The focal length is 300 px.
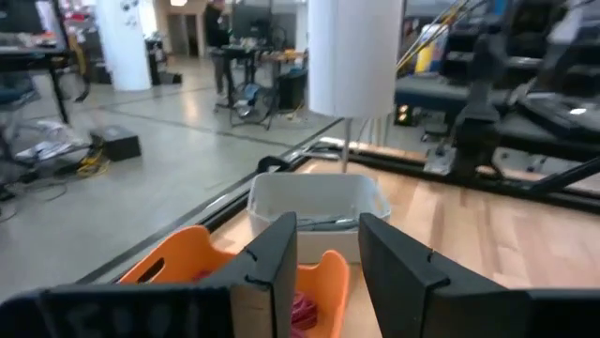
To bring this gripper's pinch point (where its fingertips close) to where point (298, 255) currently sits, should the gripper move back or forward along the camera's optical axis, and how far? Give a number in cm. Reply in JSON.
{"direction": "forward", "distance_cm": 30.7}

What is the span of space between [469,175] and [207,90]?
5553 millimetres

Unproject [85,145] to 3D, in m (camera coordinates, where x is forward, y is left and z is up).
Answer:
(2.986, 2.156, 0.256)

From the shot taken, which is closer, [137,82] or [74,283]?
[74,283]

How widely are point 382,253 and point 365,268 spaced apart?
1.8 centimetres

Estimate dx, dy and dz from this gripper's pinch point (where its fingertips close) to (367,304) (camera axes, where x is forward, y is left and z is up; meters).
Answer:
(0.252, -0.067, -0.140)

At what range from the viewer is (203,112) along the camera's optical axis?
4685 millimetres

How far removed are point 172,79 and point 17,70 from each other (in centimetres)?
328.7

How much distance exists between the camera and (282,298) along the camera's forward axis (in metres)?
0.073

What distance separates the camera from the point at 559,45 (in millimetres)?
365

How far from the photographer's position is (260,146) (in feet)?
11.645

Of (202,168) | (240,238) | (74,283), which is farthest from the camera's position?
(202,168)

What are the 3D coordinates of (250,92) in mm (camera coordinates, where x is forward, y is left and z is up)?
(4136, 707, 1080)

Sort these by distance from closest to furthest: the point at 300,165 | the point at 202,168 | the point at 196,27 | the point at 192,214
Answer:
the point at 300,165, the point at 192,214, the point at 202,168, the point at 196,27

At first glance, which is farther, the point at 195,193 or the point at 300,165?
the point at 195,193

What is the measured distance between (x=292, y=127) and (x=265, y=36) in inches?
48.00

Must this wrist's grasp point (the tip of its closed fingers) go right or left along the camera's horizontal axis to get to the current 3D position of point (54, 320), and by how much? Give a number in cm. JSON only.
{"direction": "left", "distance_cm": 4.0}

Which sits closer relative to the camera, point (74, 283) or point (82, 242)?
point (74, 283)

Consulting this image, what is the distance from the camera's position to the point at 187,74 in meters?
5.809

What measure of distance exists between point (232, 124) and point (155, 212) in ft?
7.663

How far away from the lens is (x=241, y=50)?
3869 mm

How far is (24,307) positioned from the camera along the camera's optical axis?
0.035 m

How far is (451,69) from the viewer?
0.443m

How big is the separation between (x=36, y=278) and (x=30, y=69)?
1.995m

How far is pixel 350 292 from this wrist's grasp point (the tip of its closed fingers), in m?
0.305

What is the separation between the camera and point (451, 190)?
65.3 cm

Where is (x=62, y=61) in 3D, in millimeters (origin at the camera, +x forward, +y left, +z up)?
(2868, 2298, 1053)
